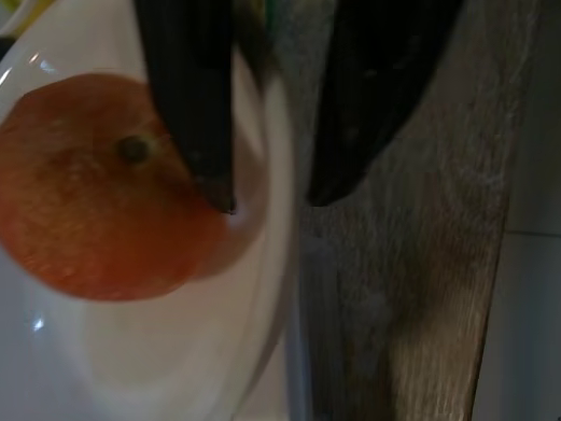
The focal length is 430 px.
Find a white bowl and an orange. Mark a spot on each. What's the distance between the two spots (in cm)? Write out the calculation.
White bowl: at (101, 377), depth ≈ 16.1 cm
Orange: at (85, 204), depth ≈ 9.9 cm
Offset across the image ≈ 5.8 cm
Depth offset = 16.1 - 9.9 = 6.2 cm
Straight-line distance = √(offset across the image² + depth offset²) = √(5.8² + 6.2²) = 8.5 cm
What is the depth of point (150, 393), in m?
0.15
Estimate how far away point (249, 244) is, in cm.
11.6
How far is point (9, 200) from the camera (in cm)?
10.4
